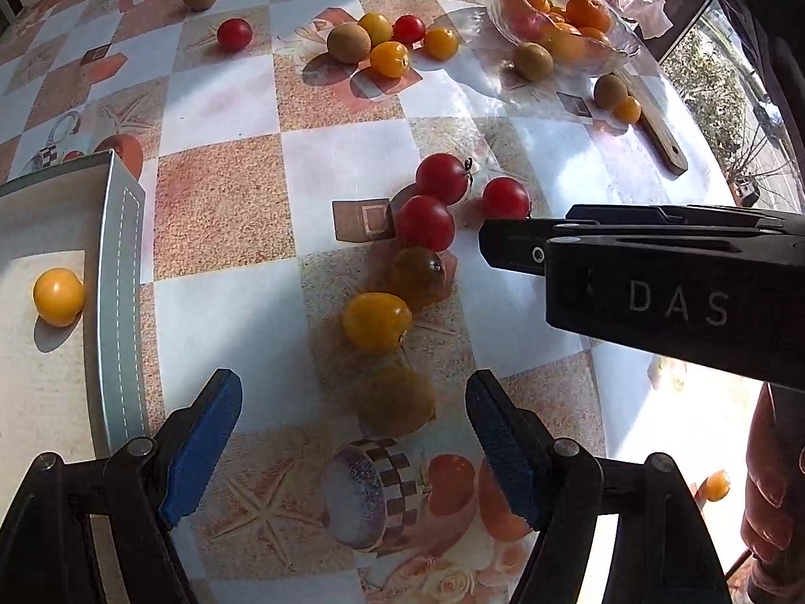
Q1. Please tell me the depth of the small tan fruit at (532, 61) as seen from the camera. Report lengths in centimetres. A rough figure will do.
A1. 18 cm

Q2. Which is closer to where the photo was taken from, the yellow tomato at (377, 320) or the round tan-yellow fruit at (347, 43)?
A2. the yellow tomato

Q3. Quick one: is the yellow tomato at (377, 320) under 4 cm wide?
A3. yes

